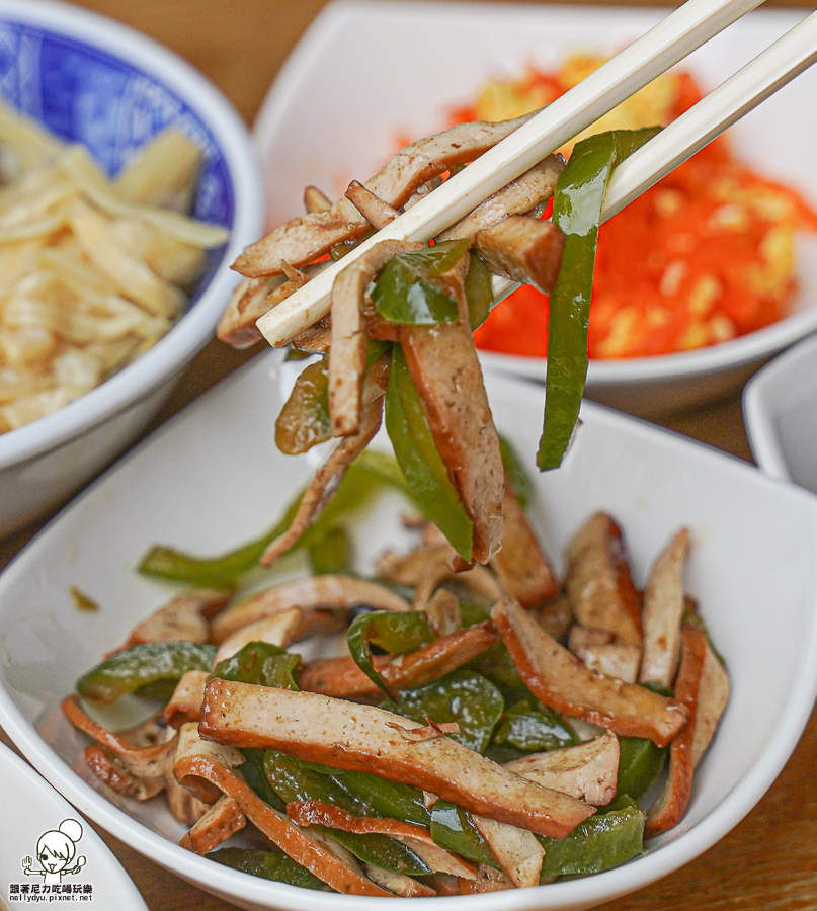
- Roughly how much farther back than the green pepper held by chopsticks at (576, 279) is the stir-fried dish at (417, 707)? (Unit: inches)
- Around 1.3 in
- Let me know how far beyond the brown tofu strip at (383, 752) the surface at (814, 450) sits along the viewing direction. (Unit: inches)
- Around 2.9 in
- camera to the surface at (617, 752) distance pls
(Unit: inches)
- Around 7.8 in
